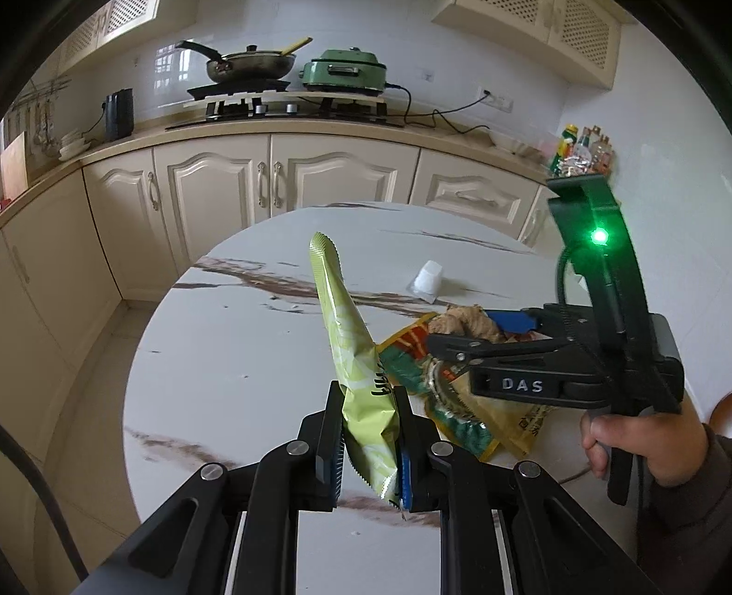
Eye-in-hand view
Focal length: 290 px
Find the ginger. Give the pixel, then the depth in centimetres.
Answer: (463, 322), 24.3 centimeters
Locate the light green snack wrapper and estimate the distance from the camera (centimetres).
Answer: (348, 327), 10.3 centimeters
Point to a packet, then give the depth in centimetres.
Answer: (458, 411), 20.8 centimeters
How far is the spot at (318, 400) located from the spot at (565, 108)?
Answer: 168.9 centimeters
Point to the round marble table.
Answer: (235, 337)
If I'm looking through this camera, how far away is the spot at (491, 546)?
Answer: 3.7 centimeters
